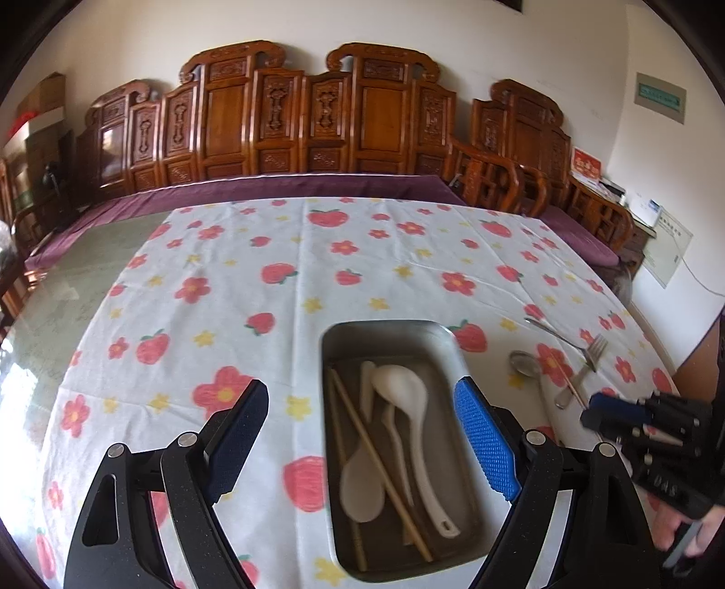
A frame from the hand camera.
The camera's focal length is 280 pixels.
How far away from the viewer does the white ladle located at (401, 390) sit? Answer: Roughly 23.0 cm from the viewpoint.
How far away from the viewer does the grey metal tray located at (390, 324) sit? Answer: Roughly 25.7 cm from the viewpoint.
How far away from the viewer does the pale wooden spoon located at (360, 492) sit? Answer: Roughly 17.3 cm from the viewpoint.
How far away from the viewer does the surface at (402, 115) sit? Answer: Roughly 102.7 cm from the viewpoint.
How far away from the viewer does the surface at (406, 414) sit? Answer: Roughly 23.3 cm from the viewpoint.
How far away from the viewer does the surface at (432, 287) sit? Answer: Roughly 38.7 cm from the viewpoint.
